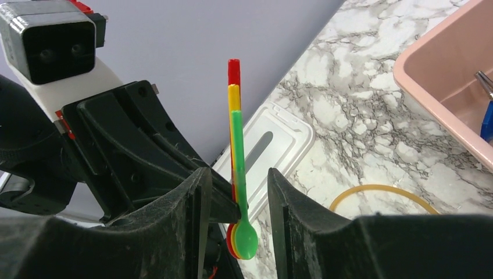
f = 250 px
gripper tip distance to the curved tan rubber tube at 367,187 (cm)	31.8
